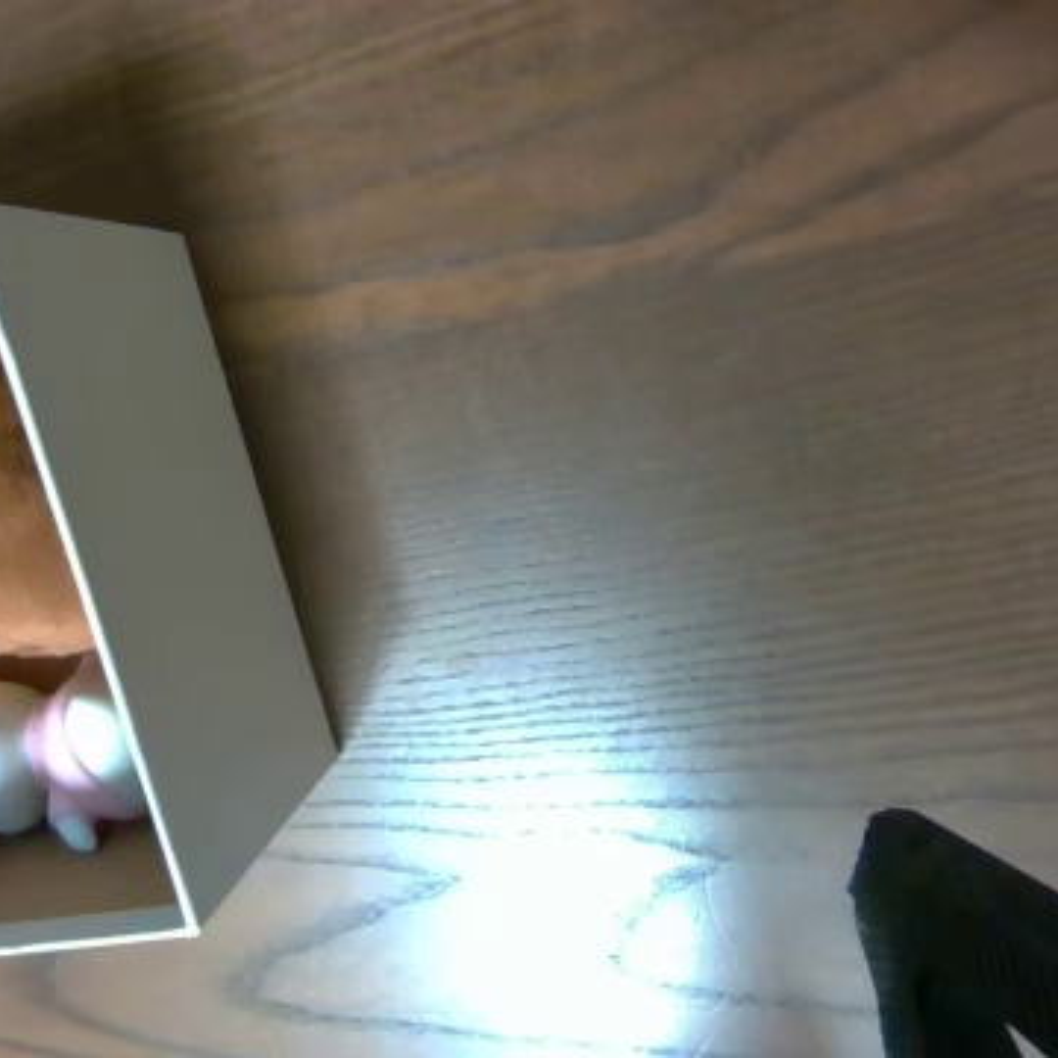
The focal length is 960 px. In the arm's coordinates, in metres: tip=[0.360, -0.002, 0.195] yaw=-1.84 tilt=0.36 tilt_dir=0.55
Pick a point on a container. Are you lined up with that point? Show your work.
Container: at (145, 504)
Spot straight below the gripper: (588, 519)
Offset right in the image ≈ -0.117 m
Offset up in the image ≈ 0.009 m
Image right, in the arm's axes = (cos(yaw), sin(yaw)) = (cos(-1.84), sin(-1.84)) = (-0.266, -0.964)
Image up, in the arm's axes = (-sin(yaw), cos(yaw)) = (0.964, -0.266)
Move = offset right × image right + offset up × image up = -0.117 × (-0.266, -0.964) + 0.009 × (0.964, -0.266) = (0.040, 0.110) m
New position = tip + move = (0.360, -0.002) + (0.040, 0.110) = (0.400, 0.108) m
Length of the move = √(0.040² + 0.110²) = 0.117 m
Lined up (within 0.02 m)? 0.117 ≥ 0.02, so no
